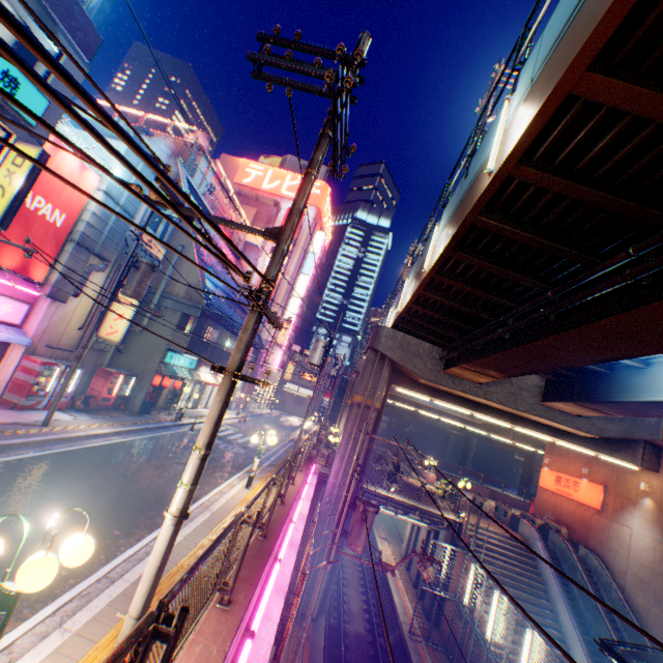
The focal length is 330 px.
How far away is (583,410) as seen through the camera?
16.5 metres

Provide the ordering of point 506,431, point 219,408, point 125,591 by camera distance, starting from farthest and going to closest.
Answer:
point 506,431 > point 125,591 > point 219,408

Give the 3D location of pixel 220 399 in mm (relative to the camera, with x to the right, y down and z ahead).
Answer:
(-1405, 856, 4184)

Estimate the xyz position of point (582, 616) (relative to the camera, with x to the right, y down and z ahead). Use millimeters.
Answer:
(13155, 14945, 17359)

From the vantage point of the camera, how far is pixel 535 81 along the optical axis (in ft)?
18.7

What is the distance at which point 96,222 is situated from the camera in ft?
47.0

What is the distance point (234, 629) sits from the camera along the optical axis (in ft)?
14.4

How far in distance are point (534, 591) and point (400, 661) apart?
7.82 m

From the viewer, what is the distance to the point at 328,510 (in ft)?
56.6

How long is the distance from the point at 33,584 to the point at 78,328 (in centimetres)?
1619

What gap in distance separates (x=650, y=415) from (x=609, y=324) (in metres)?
9.71

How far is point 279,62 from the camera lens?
5.20 metres

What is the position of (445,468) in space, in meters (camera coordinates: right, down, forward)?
(18.73, 22.46, 54.25)

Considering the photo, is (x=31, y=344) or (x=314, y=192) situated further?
(x=314, y=192)

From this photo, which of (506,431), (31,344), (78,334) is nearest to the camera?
(31,344)

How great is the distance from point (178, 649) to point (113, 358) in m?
20.4

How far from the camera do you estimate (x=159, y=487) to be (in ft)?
36.1

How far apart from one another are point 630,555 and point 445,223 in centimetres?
2205

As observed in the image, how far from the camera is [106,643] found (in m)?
4.70

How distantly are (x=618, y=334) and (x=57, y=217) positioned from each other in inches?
733

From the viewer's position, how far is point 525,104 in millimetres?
5844

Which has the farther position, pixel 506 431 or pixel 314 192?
pixel 314 192

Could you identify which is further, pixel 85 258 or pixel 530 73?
pixel 85 258
